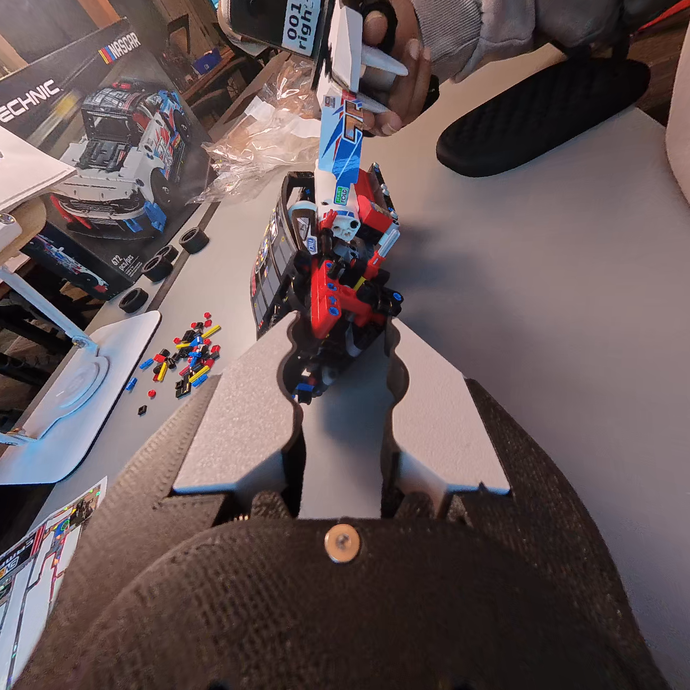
Check: the lego car @ (328, 284) nearer than 30 cm to camera? (yes/no)
Yes.

Check: the grey table @ (541, 298) nearer than 30 cm to camera? (yes/no)
Yes.

Check: the spot at (226, 175) nearer than 100 cm to camera? (yes/no)
Yes.

Check: the spot at (347, 21) nearer than 9.7 cm to camera? (yes/no)
No.

Check: the spot at (24, 554) nearer than 10 cm to camera? (yes/no)
No.

Check: the spot at (673, 301) nearer than 30 cm to camera? (yes/no)
Yes.

